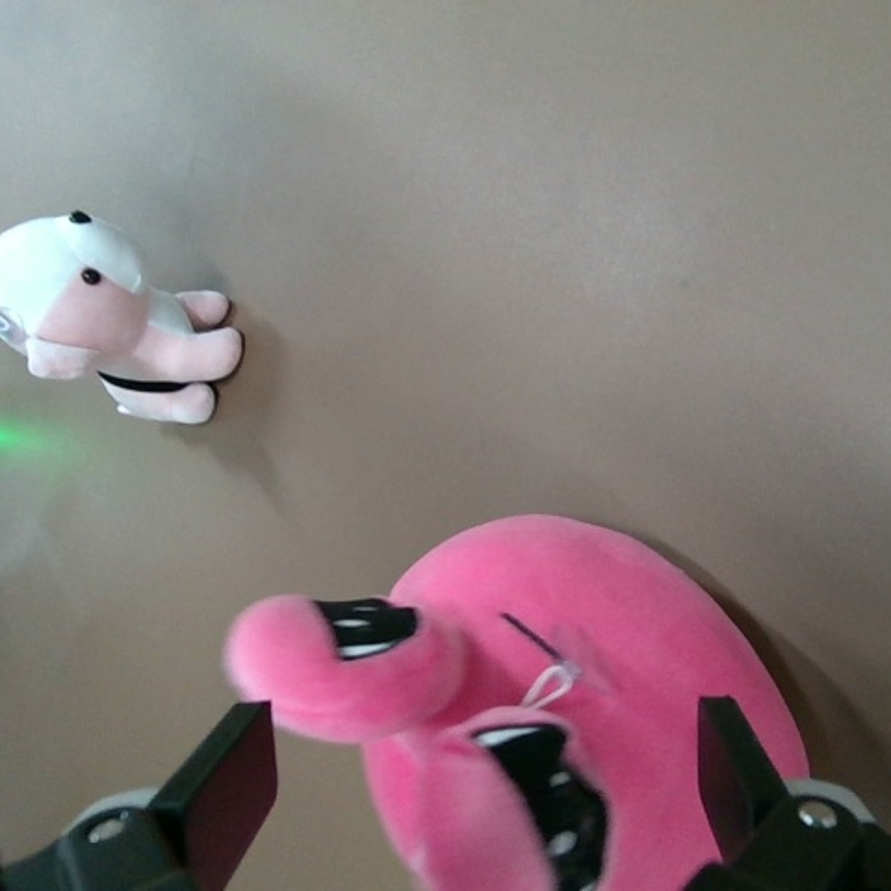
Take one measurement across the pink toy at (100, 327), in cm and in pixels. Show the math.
Physical size ~ 9.5 cm
Edges: (70, 377), (140, 264)
Size in the image = sqrt((140 - 70)**2 + (377 - 264)**2) = 133 px
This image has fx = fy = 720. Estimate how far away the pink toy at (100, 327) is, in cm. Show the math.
Depth = focal length * physical size / size in the image = 720 * 9.5 / 133 = 51.4 cm
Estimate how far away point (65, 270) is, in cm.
48.0
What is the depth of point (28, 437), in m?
0.846
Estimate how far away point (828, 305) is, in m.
0.316
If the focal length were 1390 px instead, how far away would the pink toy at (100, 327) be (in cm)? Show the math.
Depth = focal length * physical size / size in the image = 1390 * 9.5 / 133 = 99.3 cm
